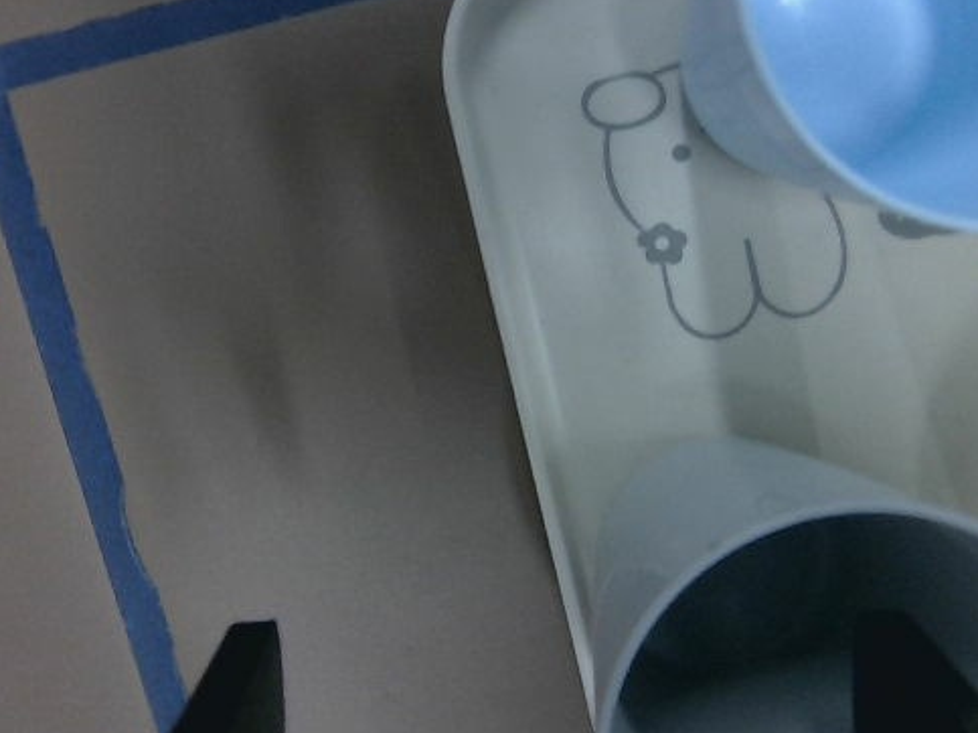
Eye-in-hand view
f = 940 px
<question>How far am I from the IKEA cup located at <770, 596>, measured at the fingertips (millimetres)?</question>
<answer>71 mm.</answer>
